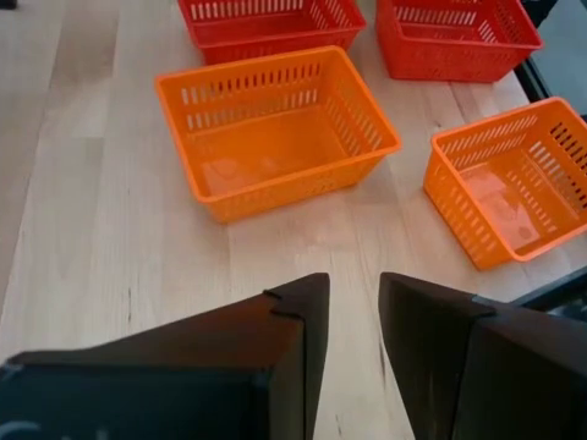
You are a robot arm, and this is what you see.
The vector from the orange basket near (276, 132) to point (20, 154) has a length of 0.20 m.
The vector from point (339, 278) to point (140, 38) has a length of 0.31 m.
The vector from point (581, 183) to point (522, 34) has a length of 0.18 m.
